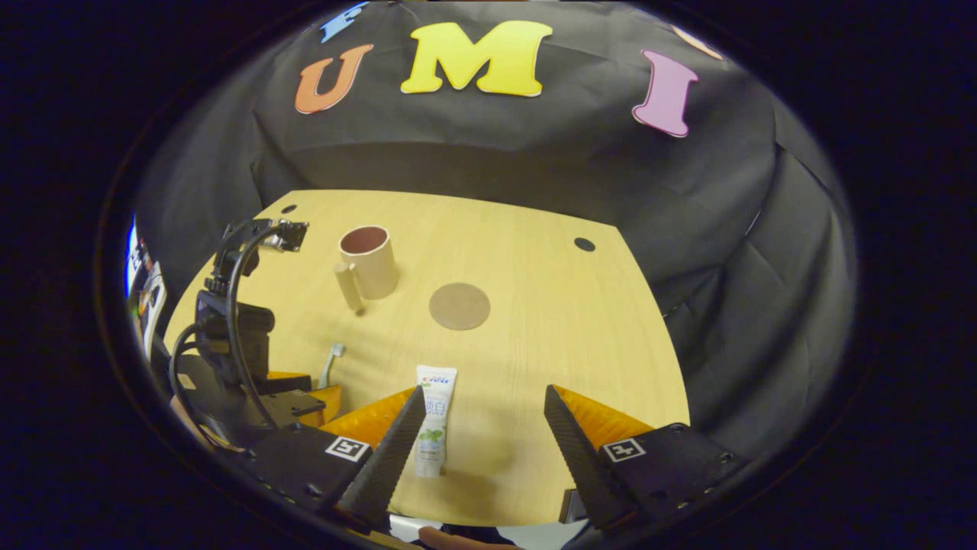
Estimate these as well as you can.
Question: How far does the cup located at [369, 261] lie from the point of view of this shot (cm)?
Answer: The cup located at [369, 261] sits about 30.4 cm away.

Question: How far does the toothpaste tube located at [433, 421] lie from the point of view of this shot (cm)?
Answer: The toothpaste tube located at [433, 421] sits about 24.2 cm away.

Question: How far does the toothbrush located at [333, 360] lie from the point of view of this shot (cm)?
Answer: The toothbrush located at [333, 360] sits about 28.7 cm away.

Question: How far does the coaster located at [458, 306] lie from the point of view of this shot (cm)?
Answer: The coaster located at [458, 306] sits about 37.8 cm away.

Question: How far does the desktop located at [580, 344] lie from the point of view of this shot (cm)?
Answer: The desktop located at [580, 344] sits about 34.8 cm away.

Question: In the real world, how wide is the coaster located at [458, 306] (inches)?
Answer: It measures about 3.7 in.

